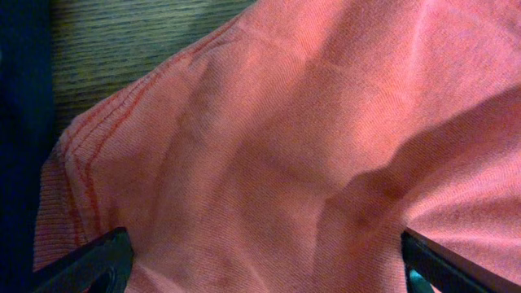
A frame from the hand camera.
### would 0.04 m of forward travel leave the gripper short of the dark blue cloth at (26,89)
no

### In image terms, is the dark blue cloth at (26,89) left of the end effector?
yes

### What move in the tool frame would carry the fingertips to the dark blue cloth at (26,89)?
left: 0.079 m; up: 0.050 m; forward: 0.018 m

